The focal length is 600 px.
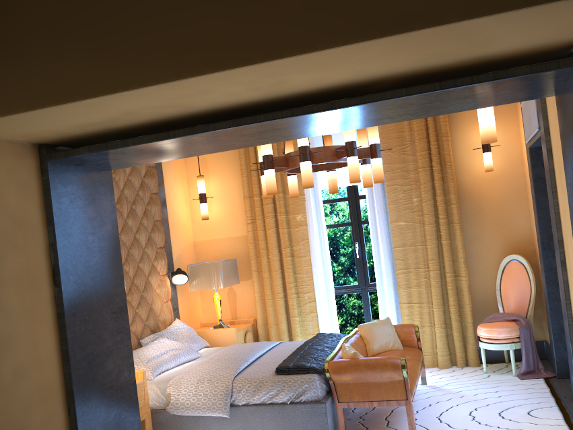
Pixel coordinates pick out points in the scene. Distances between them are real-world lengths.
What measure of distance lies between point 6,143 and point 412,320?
483 cm

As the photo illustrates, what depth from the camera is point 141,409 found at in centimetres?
452

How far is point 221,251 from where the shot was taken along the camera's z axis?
7.30 m

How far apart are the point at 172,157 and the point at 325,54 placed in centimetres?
148

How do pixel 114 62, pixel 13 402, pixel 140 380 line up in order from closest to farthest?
pixel 114 62, pixel 13 402, pixel 140 380

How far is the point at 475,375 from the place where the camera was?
5.93 meters

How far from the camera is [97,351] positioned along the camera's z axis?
125 inches

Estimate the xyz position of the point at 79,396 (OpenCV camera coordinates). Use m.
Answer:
(-1.05, 0.92, 2.99)

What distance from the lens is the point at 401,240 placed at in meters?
6.55

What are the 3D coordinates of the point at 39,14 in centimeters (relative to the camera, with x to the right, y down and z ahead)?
(-96, -78, 236)

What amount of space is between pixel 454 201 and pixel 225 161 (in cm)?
275

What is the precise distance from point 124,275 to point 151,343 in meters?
0.69

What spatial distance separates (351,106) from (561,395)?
373 centimetres

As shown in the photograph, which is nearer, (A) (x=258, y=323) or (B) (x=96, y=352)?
(B) (x=96, y=352)

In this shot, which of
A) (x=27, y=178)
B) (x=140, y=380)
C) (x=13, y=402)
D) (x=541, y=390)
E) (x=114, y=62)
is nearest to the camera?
(x=114, y=62)

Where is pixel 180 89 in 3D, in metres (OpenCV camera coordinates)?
(-0.41, -0.48, 2.32)

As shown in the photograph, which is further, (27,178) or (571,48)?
(27,178)

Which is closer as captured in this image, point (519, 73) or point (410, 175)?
point (519, 73)

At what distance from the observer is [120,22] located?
2.26 m

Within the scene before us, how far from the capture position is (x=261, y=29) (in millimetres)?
2100

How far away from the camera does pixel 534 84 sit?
101 inches

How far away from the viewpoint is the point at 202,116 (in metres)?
2.83

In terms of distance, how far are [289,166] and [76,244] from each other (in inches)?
83.6
